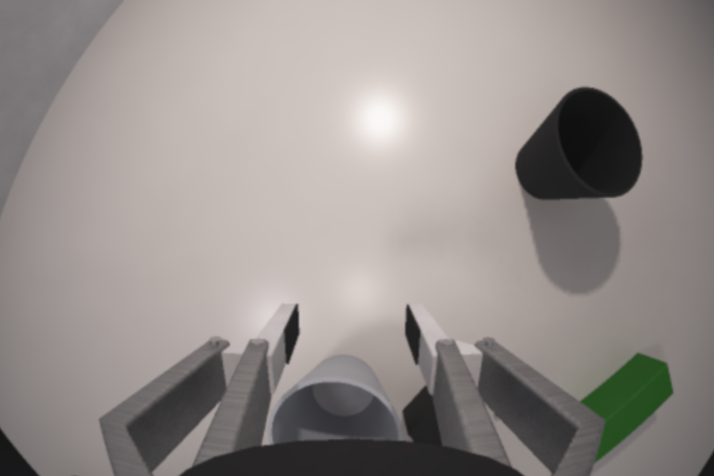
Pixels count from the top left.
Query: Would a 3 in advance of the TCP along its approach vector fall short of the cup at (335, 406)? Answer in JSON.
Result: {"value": true}
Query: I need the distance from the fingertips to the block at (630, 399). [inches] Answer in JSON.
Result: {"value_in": 11.8}
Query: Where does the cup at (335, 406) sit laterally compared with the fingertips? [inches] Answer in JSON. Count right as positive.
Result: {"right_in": -0.6}
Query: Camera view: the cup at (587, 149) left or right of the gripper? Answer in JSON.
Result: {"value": "right"}
